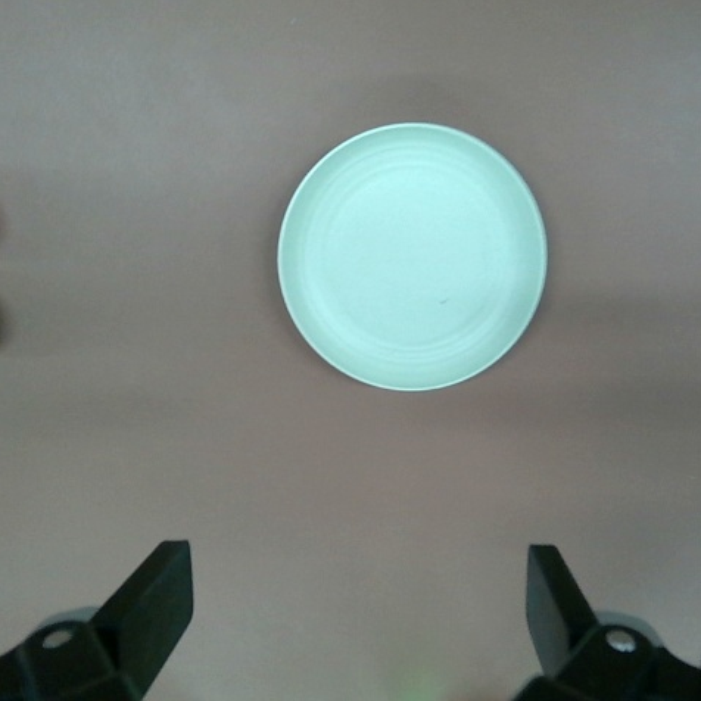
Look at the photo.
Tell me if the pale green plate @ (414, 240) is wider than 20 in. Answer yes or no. No.
